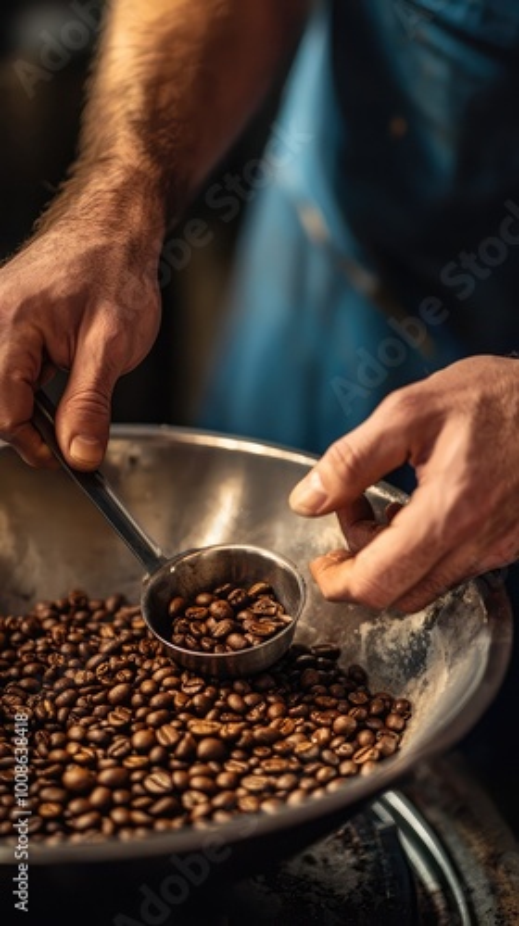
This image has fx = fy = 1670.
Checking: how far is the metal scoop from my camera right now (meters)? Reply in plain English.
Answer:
0.748 metres, roughly.
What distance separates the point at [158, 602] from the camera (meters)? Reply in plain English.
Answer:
Around 0.743 metres.
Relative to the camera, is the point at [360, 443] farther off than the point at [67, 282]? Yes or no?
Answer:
no
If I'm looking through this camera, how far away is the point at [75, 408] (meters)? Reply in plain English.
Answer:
The depth is 0.723 metres.
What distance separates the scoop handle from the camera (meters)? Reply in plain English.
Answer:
Its depth is about 0.734 metres.
